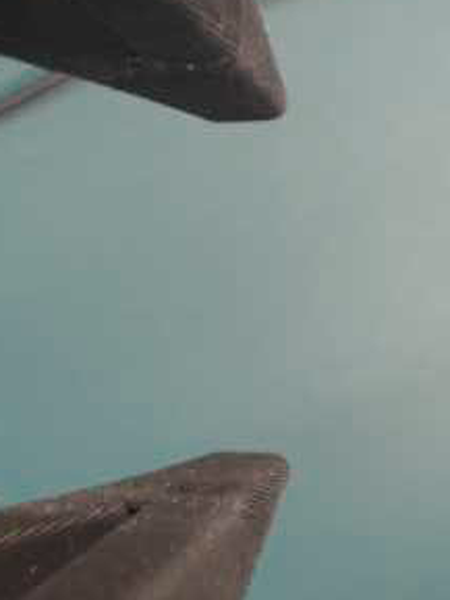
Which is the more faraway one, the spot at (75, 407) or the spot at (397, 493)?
The spot at (397, 493)
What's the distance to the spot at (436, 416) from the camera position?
About 0.465 meters
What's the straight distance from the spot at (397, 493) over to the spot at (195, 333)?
About 0.103 meters
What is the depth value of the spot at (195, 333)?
About 0.394 meters
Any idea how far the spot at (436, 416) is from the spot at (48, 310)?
About 0.163 meters
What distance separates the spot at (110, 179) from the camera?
About 0.376 meters
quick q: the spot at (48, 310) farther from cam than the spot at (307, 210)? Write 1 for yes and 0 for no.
0
